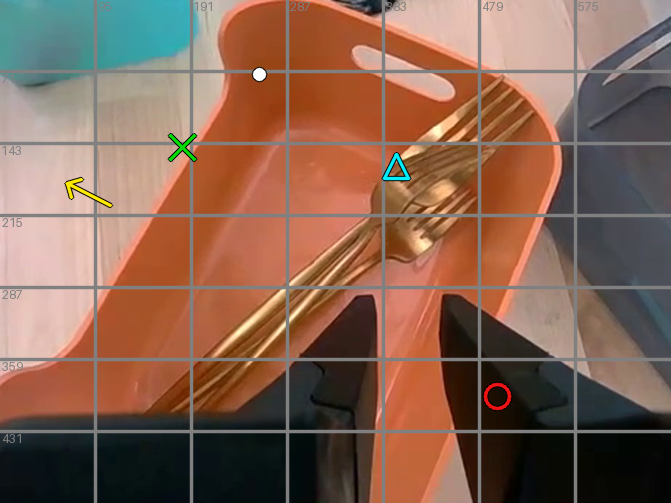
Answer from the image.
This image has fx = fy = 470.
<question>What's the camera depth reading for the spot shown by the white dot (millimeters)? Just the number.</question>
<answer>218</answer>
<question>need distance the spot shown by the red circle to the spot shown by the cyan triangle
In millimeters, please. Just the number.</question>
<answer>132</answer>
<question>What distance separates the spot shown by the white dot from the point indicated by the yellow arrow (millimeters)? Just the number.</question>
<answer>122</answer>
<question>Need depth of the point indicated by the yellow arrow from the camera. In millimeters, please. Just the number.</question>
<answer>256</answer>
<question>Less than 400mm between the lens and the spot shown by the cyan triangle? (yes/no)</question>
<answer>yes</answer>
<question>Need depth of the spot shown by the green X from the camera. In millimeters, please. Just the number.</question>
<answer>260</answer>
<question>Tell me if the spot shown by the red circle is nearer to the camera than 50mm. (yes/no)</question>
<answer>no</answer>
